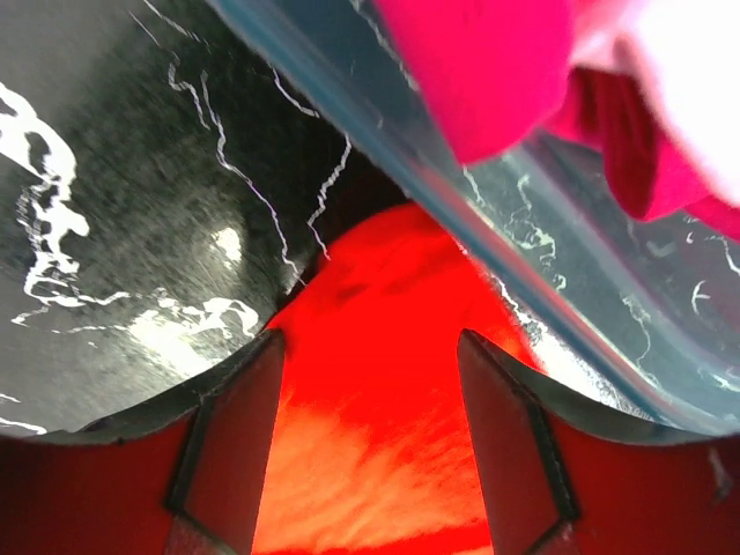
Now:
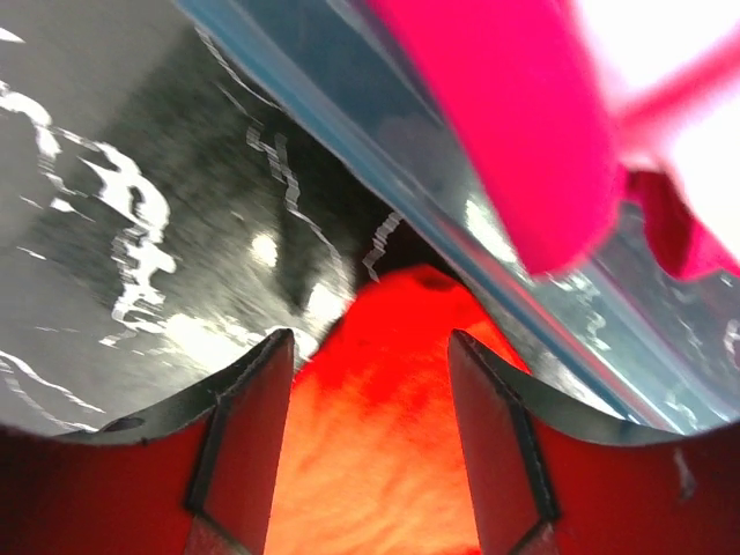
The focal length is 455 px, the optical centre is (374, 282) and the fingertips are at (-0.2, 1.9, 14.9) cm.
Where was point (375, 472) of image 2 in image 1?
[347, 444]
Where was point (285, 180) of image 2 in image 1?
[212, 127]
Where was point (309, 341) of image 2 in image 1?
[253, 315]
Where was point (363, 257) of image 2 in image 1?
[308, 217]
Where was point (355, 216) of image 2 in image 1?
[292, 168]
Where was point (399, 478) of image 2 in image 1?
[373, 450]
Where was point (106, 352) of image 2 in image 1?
[17, 332]
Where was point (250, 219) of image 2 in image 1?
[174, 172]
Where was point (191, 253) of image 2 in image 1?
[108, 214]
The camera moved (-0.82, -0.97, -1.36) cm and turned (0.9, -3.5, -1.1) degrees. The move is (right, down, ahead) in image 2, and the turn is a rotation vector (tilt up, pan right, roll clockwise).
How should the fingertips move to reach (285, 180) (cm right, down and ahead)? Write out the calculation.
Same point in image 1: (212, 127)
Lens distortion: small
Corrected for the turn = (212, 127) rotated by (-0.9, 3.5, 1.1) degrees = (246, 135)
Disparity in y = 135 - 180 = -45 px
Pixels from centre = 135 - 282 = -147 px
Depth = (focal length * move down - pixels from centre * move ahead) / disparity = (455 * (-0.97) - (-147) * (-1.36)) / (-45) = (-441.35 - 199.92) / (-45) = -641.27 / (-45) = 14.3 cm
Right of the camera = (x - centre x) * depth / focal length = (285 - 374) * 14.3 / 455 = -2.8 cm
Down from the camera = (y - centre y) * depth / focal length = (180 - 282) * 14.3 / 455 = -3.2 cm
From the fingertips = (right, down, depth) - fingertips = (-2.8, -3.2, 14.3) - (-0.2, 1.9, 14.9) = (-2.6, -5.1, -0.6) cm
If I closed now, would that point be between the fingertips? no
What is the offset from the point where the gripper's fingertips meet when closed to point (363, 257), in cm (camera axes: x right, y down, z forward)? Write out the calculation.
Same point in image 1: (308, 217)
Lens distortion: small
Corrected for the turn = (308, 217) rotated by (-0.9, 3.5, 1.1) degrees = (337, 224)
Disparity in y = 224 - 257 = -33 px
Pixels from centre = 224 - 282 = -58 px
Depth = (focal length * move down - pixels from centre * move ahead) / disparity = (455 * (-0.97) - (-58) * (-1.36)) / (-33) = (-441.35 - 78.88) / (-33) = -520.23 / (-33) = 15.8 cm
Right of the camera = (x - centre x) * depth / focal length = (363 - 374) * 15.8 / 455 = -0.4 cm
Down from the camera = (y - centre y) * depth / focal length = (257 - 282) * 15.8 / 455 = -0.9 cm
From the fingertips = (right, down, depth) - fingertips = (-0.4, -0.9, 15.8) - (-0.2, 1.9, 14.9) = (-0.2, -2.8, 0.9) cm
If I closed now, would that point be between the fingertips? no
